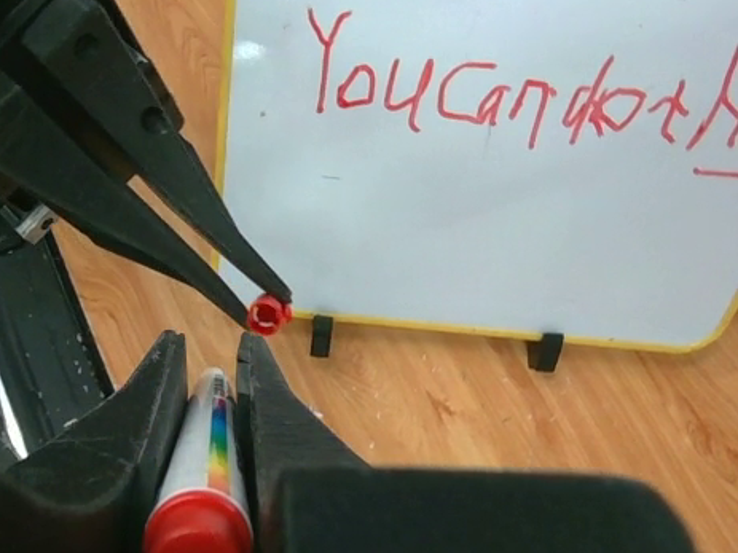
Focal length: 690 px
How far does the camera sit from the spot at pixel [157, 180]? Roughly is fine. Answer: Estimated at 21 centimetres.
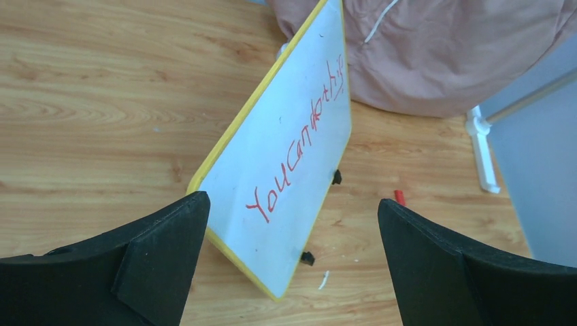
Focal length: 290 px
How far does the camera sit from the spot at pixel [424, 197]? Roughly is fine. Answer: Estimated at 62 centimetres.
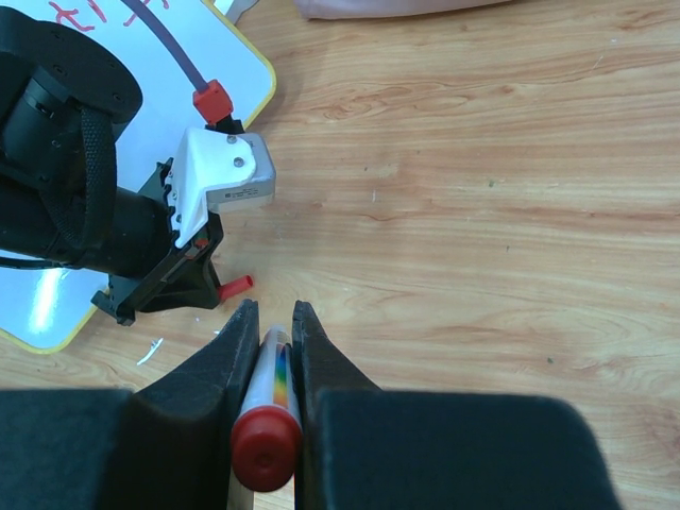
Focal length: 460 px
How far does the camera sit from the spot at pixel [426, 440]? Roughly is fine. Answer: Estimated at 3 centimetres.
